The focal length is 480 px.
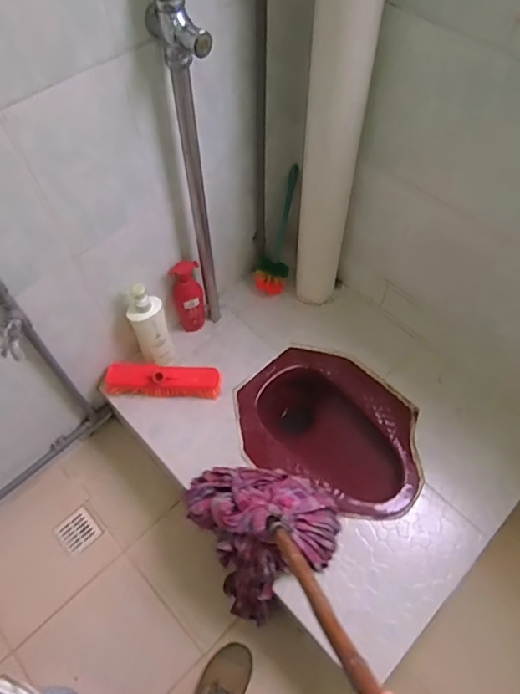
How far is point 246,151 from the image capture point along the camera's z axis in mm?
1077

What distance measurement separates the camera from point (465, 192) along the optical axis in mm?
977

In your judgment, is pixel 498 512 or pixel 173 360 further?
pixel 173 360

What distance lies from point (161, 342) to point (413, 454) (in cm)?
66.9

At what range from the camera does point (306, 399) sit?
1272 millimetres

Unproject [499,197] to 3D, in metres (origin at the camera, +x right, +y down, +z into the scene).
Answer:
(0.470, -0.293, 0.945)

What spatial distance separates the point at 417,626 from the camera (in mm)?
987

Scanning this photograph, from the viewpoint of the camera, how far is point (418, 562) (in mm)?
1041

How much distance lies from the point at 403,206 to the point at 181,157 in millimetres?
489

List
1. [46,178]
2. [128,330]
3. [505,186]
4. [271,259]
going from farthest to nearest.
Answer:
[271,259], [128,330], [505,186], [46,178]

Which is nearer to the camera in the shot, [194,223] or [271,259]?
[194,223]

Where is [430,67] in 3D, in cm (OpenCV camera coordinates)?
(30.1, -49.2, 84.8)

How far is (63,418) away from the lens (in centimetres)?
121.1

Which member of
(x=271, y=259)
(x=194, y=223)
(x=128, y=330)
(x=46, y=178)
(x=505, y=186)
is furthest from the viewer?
(x=271, y=259)

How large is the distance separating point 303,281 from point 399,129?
47.2cm

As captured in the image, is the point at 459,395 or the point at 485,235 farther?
the point at 459,395

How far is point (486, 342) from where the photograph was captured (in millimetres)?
1133

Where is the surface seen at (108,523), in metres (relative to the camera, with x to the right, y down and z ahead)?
(-0.393, 0.458, 1.249)

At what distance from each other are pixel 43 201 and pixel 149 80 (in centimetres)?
27.3

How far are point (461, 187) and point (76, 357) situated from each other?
2.997 ft

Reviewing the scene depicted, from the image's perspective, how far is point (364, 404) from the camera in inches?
48.74

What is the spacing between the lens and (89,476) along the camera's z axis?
1313 millimetres

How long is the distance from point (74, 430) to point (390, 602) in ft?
2.888
